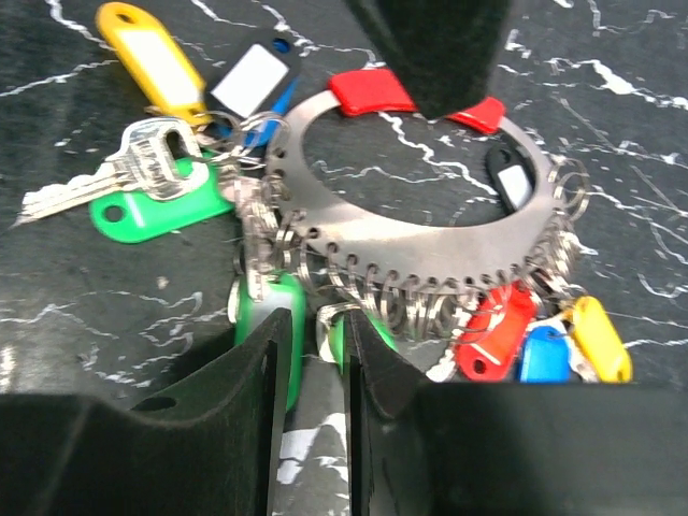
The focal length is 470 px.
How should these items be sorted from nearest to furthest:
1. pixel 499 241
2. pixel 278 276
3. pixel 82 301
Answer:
1. pixel 82 301
2. pixel 278 276
3. pixel 499 241

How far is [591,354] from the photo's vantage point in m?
0.20

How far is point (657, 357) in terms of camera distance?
22.6 centimetres

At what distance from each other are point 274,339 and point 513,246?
0.11m

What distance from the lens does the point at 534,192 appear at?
205 millimetres

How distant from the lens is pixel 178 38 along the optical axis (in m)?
0.16

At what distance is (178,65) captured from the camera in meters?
0.15

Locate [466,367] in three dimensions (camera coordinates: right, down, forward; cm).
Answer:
(4.7, 4.2, 17.8)

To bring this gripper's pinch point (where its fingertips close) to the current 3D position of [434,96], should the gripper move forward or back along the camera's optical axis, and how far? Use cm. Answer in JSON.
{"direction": "back", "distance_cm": 7.6}

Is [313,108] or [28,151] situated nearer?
[28,151]

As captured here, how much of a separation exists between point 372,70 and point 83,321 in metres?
0.14

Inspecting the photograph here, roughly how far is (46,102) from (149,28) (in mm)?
40

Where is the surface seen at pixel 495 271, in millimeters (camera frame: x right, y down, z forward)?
(59, 5, 183)

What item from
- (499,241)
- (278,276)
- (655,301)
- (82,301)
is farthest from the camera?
(655,301)

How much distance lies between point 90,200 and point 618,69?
0.27 meters

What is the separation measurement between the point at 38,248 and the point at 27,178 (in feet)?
0.07

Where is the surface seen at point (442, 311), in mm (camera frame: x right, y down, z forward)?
(38, 20, 179)

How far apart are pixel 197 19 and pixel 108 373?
0.411 feet

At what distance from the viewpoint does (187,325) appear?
14.8 cm

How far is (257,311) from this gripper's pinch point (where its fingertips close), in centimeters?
1.9

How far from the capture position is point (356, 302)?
168 mm

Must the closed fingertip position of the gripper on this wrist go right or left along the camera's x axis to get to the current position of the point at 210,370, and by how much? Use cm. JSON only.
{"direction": "left", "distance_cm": 1.7}

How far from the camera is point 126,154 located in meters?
0.14

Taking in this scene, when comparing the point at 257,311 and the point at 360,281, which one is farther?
the point at 360,281

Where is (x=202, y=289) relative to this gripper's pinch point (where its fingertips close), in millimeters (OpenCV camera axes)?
(-37, -9, 2)

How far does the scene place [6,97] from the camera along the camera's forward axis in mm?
140

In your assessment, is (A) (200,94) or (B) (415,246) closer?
(A) (200,94)
